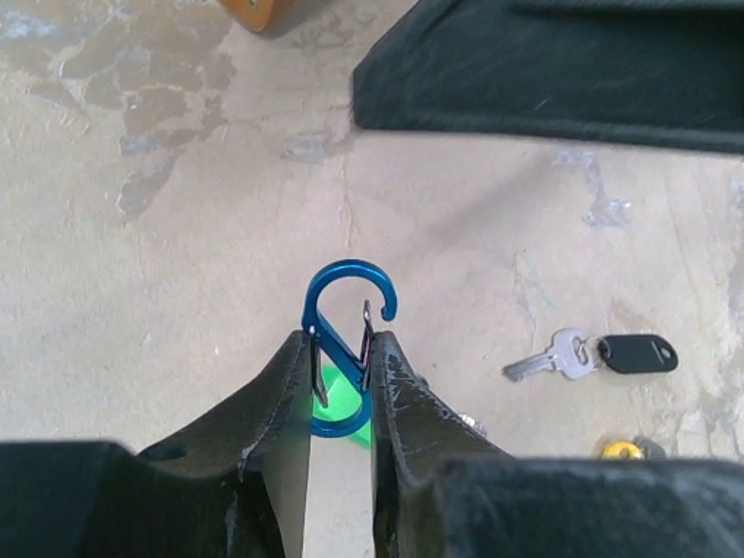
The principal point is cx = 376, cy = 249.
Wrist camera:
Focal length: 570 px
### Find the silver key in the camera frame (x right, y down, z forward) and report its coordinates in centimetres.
(9.6, 5.5, 28.9)

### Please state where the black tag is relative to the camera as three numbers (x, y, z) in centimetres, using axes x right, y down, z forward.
(13.2, 5.5, 29.8)

